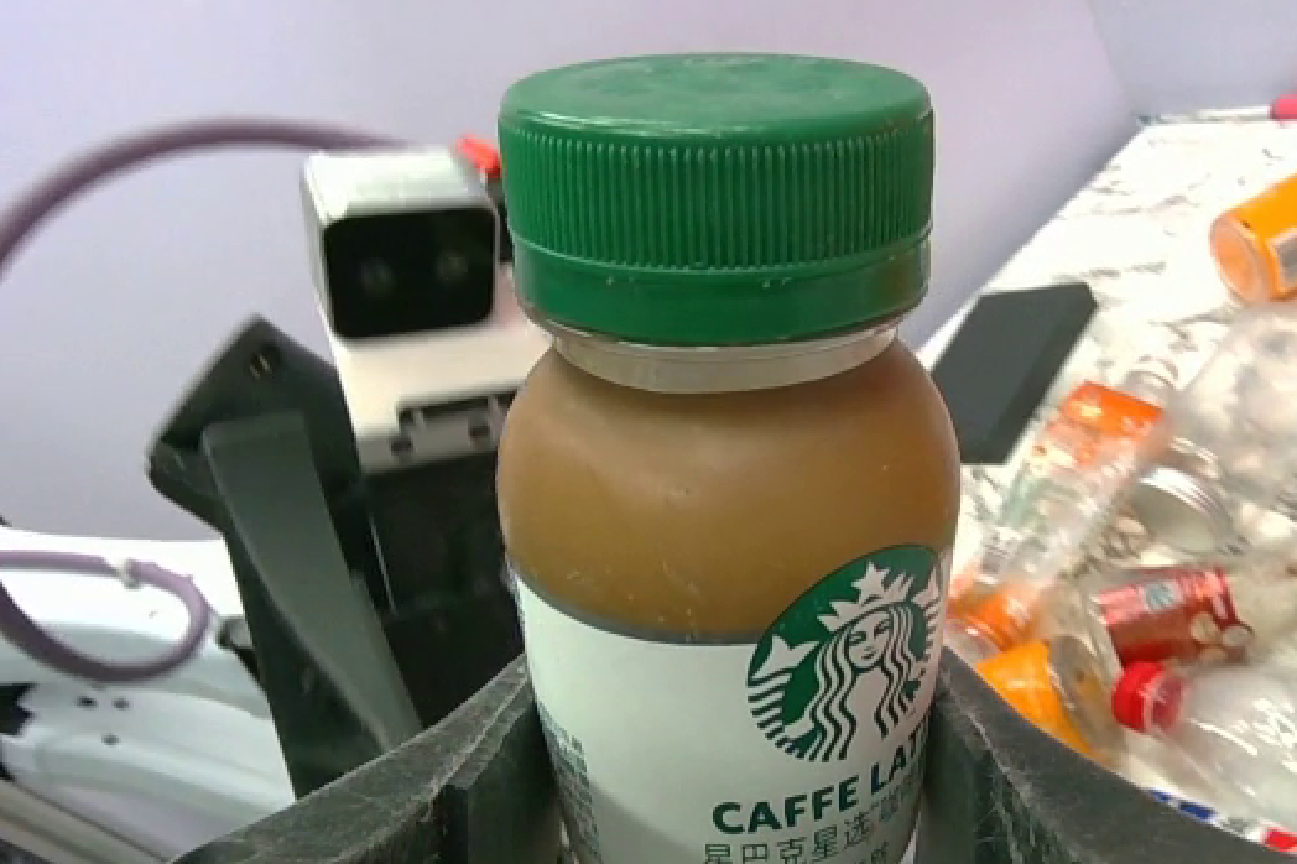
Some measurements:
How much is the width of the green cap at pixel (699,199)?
3.8 centimeters
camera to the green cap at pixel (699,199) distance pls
7.8 centimeters
